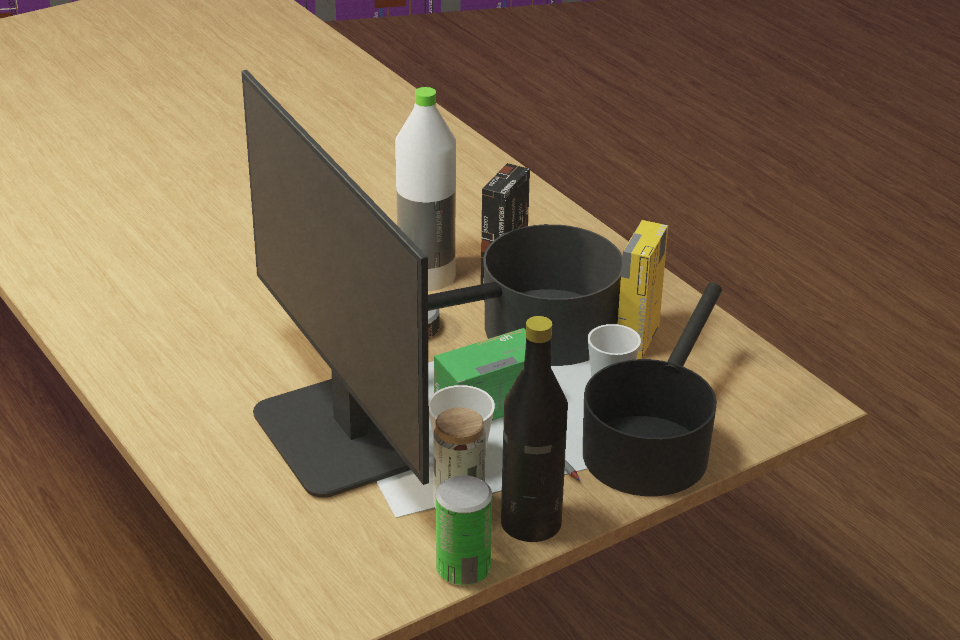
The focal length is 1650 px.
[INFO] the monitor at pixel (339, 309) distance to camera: 2.05 m.
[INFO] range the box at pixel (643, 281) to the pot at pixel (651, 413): 0.19 m.
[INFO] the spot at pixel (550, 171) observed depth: 4.08 m.
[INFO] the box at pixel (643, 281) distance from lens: 2.28 m.
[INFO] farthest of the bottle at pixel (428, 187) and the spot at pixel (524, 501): The bottle at pixel (428, 187).
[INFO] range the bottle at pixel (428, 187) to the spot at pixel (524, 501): 0.58 m.
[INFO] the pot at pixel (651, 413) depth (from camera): 2.23 m.
